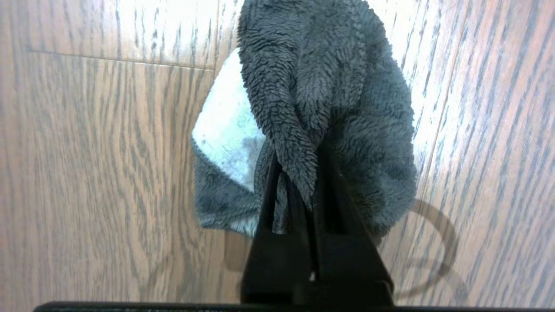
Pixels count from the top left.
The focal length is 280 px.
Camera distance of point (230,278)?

Looks like 19.3 centimeters.

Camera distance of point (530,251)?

Looks like 15.9 centimeters.

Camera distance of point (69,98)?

Looks like 18.3 centimeters.

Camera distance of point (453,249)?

Looks like 16.5 centimeters.

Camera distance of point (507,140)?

Looks like 14.9 centimeters.

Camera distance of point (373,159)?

Looks like 12.6 centimeters.

